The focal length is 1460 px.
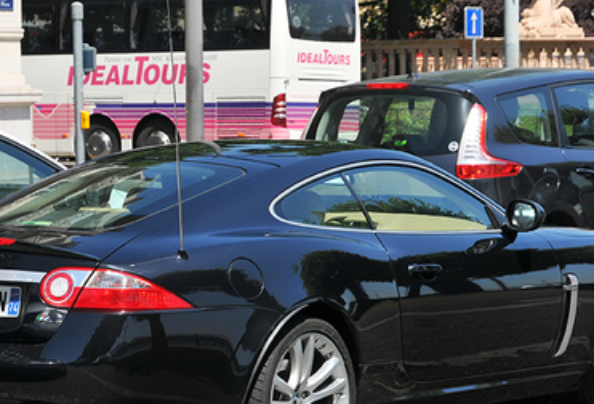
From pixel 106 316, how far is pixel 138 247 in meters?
0.31

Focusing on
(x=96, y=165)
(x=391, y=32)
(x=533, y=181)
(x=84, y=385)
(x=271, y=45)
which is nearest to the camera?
(x=84, y=385)

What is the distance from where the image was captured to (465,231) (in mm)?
6522

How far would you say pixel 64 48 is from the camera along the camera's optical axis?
2944cm

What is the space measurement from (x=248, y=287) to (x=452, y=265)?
3.97ft

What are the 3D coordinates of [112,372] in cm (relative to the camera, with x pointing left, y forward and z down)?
(65, 508, 60)

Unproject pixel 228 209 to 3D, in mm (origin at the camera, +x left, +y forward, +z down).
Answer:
(267, 5650, 28)

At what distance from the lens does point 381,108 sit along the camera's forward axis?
10.2 metres

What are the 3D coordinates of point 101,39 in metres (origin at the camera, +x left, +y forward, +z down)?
(3.92, 29.14, -3.27)

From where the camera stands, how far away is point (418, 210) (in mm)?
6444

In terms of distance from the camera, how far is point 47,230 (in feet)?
18.1

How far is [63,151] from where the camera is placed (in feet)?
94.6

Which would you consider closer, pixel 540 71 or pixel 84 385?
pixel 84 385

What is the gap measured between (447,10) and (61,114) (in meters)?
21.1

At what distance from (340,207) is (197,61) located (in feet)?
35.4

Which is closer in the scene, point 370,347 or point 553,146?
point 370,347

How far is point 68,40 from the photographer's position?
1161 inches

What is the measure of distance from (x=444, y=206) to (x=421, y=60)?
31621 millimetres

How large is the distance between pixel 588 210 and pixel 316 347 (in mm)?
5195

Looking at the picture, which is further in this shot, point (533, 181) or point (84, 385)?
point (533, 181)

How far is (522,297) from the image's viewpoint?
6.61 metres

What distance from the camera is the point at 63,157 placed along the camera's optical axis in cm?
2934

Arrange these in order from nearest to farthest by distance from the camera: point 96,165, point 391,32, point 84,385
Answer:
point 84,385 → point 96,165 → point 391,32
